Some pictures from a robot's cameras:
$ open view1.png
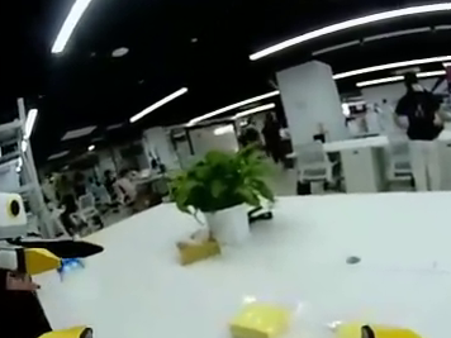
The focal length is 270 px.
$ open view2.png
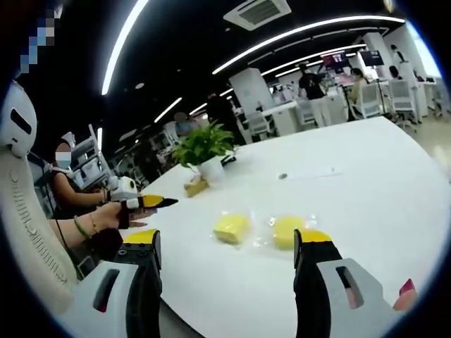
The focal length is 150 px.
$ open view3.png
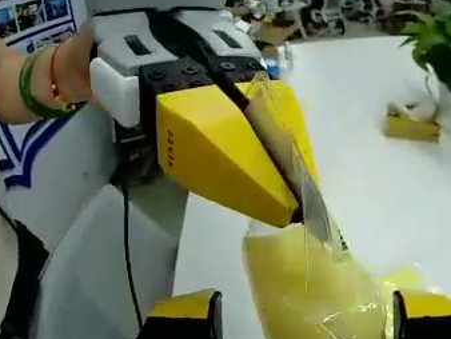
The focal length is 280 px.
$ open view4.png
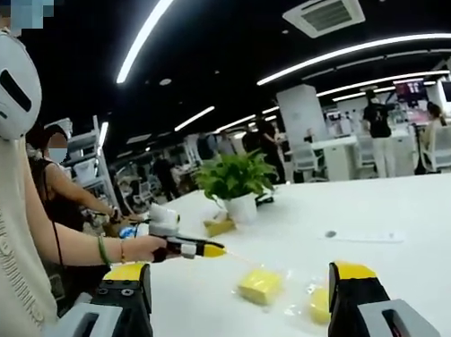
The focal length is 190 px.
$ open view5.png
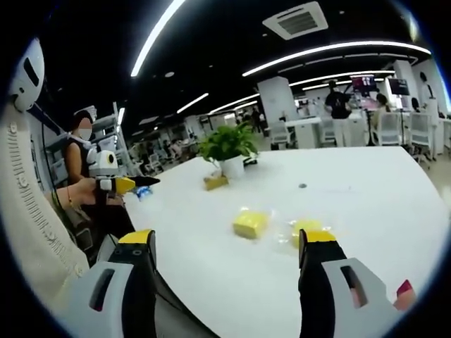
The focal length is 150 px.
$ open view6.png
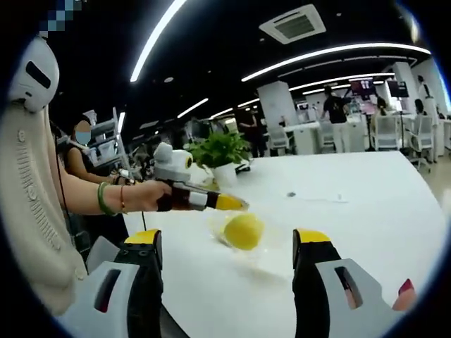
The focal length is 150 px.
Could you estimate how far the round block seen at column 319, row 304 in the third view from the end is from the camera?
250 mm
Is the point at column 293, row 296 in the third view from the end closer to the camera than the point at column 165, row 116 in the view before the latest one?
yes
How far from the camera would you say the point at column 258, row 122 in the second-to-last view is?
5200 mm
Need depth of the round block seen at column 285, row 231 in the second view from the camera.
294 mm
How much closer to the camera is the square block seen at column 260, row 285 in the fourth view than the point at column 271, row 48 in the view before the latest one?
2249 mm
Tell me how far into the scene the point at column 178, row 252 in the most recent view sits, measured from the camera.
411 mm
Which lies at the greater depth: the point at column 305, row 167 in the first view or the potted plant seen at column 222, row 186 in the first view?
the point at column 305, row 167 in the first view
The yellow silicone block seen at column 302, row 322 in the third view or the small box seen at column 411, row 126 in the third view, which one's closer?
the yellow silicone block
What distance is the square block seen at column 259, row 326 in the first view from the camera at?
373 mm
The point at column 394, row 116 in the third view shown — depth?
535 mm
